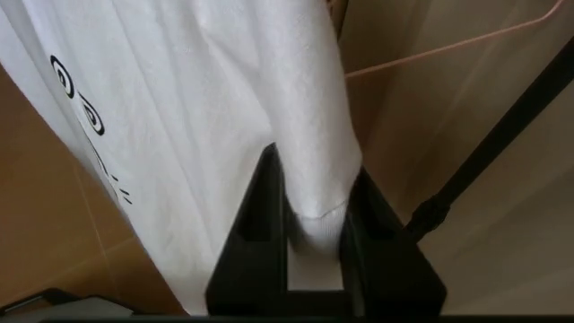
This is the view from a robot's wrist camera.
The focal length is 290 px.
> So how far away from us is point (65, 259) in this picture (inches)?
41.1 inches
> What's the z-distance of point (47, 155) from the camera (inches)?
52.1 inches
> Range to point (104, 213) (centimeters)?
117.8 centimeters
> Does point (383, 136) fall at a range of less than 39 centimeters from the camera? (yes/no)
no
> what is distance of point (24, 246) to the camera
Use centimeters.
105.8 centimeters
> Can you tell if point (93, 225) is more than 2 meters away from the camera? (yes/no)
no
